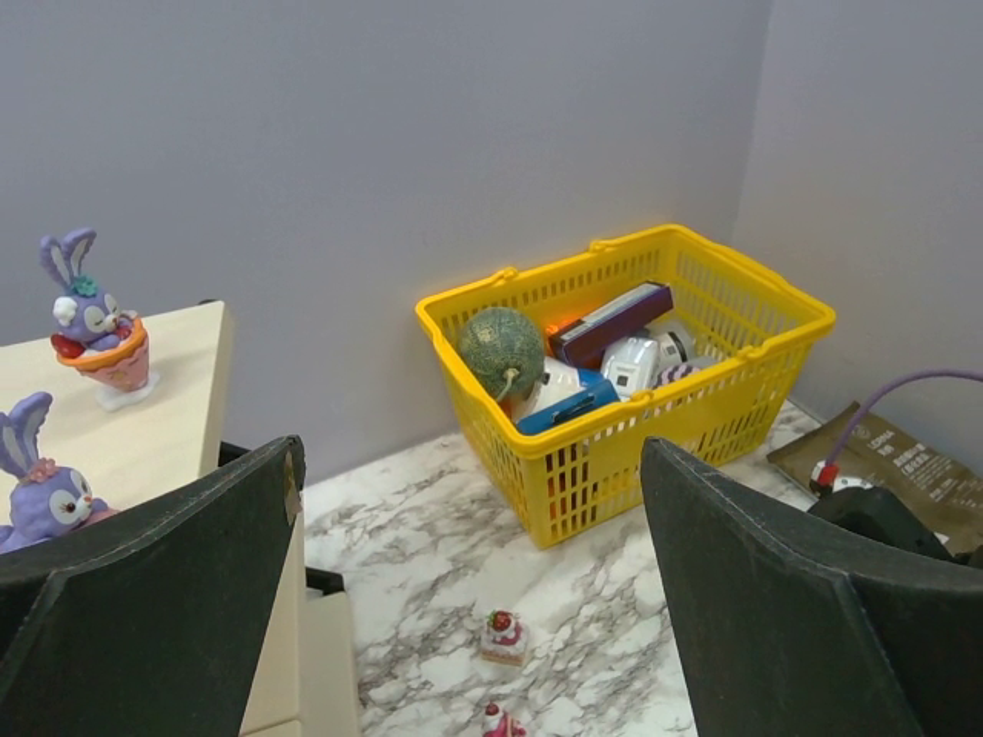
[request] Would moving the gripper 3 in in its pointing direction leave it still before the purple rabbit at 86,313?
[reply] Yes
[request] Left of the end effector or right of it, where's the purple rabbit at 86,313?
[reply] Left
